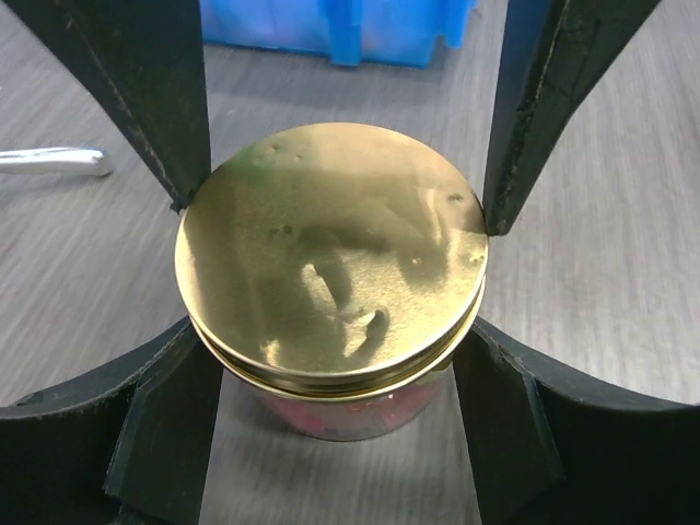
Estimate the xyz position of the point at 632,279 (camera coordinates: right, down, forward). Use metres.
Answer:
(0.115, 0.006, 0.173)

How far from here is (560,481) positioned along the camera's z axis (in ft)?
0.23

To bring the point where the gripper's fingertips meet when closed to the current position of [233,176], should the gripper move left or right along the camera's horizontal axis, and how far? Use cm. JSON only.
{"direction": "left", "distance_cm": 3.0}

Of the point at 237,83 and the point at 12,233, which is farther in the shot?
the point at 237,83

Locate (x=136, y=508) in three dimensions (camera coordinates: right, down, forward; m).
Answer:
(-0.040, 0.045, 0.079)

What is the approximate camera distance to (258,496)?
0.454 ft

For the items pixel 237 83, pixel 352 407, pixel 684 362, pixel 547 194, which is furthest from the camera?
pixel 237 83

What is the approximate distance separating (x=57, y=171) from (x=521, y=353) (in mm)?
227

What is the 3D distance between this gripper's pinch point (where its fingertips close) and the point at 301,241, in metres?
0.05

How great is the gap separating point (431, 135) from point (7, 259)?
0.21m

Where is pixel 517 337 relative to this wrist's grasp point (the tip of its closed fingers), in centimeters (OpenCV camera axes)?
(6.7, 0.9, 1.3)

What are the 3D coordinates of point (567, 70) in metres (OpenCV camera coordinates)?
(0.036, -0.033, 0.072)

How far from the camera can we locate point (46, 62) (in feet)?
0.92

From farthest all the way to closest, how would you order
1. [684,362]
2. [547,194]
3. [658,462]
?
1. [547,194]
2. [684,362]
3. [658,462]

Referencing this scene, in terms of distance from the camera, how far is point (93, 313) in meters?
0.18

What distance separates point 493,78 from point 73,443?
0.26 meters

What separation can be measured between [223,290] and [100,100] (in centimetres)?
5.0

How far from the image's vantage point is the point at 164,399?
0.09 metres

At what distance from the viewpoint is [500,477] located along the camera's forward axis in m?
0.10

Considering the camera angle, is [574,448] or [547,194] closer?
[574,448]

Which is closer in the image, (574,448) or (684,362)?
(574,448)

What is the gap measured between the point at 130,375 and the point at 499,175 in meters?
0.09

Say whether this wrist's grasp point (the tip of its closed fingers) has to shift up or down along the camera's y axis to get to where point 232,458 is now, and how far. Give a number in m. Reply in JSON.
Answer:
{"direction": "down", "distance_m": 0.048}

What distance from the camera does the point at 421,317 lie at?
96 mm

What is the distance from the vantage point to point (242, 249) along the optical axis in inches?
4.29

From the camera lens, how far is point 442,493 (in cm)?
13.6

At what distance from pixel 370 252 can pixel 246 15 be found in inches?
8.59
